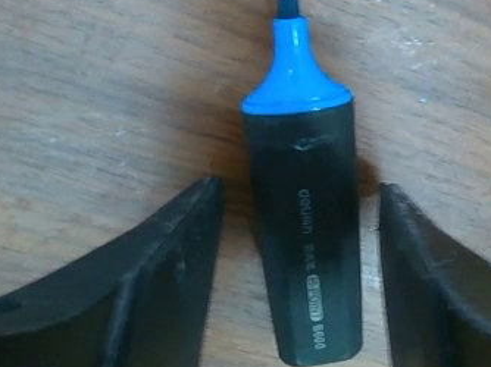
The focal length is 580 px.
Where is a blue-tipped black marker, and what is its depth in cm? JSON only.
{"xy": [299, 113], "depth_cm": 12.9}
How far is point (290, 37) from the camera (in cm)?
13.1
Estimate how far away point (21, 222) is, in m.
0.144
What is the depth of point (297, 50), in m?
0.131
